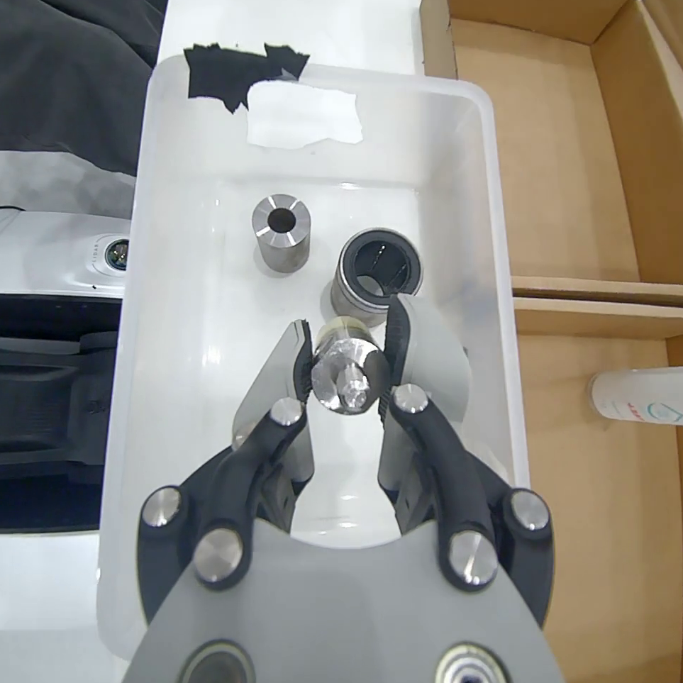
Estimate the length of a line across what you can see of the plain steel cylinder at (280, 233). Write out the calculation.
Physical size ≈ 3.5 cm
Edges: (254, 233), (309, 233)
Size in pixels = 309 − 254 = 55 px
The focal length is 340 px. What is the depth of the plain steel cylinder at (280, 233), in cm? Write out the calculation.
Distance from the camera = focal length × physical size ÷ size in pixels = 340 × 3.5 ÷ 55 = 21.6 cm
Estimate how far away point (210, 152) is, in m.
0.246
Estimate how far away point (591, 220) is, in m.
0.314
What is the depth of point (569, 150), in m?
0.326
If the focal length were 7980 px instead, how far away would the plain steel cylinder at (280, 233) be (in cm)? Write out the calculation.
Distance from the camera = focal length × physical size ÷ size in pixels = 7980 × 3.5 ÷ 55 = 507.8 cm
